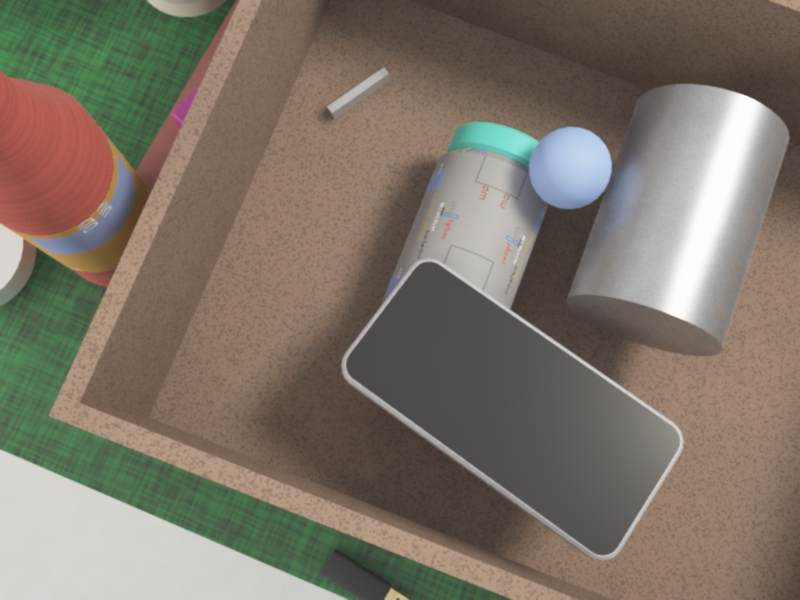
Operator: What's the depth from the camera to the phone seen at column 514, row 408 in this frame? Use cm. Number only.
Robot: 41.0
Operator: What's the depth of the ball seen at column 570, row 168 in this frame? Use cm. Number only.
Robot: 41.9
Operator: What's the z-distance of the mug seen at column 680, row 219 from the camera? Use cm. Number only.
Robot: 40.5
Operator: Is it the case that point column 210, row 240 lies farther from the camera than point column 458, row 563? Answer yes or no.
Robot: Yes
